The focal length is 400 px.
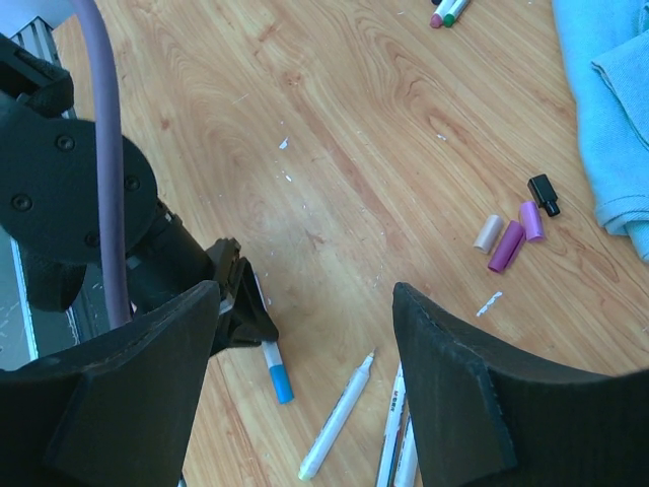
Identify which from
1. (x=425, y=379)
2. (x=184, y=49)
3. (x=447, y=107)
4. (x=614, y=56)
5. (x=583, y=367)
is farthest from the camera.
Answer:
(x=184, y=49)

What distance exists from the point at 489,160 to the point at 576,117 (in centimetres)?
7.8

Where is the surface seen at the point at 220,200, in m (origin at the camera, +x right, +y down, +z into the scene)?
(-0.108, -0.043, 0.420)

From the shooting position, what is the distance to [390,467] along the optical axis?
285 mm

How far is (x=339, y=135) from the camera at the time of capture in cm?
39.9

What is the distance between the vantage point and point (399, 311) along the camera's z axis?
0.458 ft

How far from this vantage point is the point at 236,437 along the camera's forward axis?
333 millimetres

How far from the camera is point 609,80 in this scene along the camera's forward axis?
0.29m

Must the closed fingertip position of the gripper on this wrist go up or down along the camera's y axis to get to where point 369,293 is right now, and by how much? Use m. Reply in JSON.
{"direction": "down", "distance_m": 0.025}

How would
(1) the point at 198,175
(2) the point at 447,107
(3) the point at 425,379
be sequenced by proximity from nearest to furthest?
(3) the point at 425,379, (2) the point at 447,107, (1) the point at 198,175

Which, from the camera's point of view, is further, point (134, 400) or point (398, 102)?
point (398, 102)

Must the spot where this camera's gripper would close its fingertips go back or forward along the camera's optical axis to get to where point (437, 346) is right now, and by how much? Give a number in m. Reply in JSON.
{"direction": "back", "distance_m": 0.055}

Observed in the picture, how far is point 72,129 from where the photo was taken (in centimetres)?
15.4

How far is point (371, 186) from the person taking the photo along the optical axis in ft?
1.21

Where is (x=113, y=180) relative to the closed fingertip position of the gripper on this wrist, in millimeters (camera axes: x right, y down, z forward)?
(-77, -44, 8)

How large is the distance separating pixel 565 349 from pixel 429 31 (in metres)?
0.33

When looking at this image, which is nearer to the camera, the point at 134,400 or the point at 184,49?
the point at 134,400

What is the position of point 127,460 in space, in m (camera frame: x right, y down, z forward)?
(-0.040, 0.045, 0.081)

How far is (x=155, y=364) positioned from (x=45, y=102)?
0.605 ft

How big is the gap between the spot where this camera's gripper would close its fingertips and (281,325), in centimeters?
21.3

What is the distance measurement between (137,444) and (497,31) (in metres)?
0.44

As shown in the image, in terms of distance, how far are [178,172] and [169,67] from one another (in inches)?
6.70

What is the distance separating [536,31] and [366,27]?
171 millimetres

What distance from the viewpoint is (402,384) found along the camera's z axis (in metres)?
0.30

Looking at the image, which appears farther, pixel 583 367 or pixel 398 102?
pixel 398 102

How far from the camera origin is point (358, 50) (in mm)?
427

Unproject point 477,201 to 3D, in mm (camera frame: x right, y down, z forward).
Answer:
(132, -33, 333)
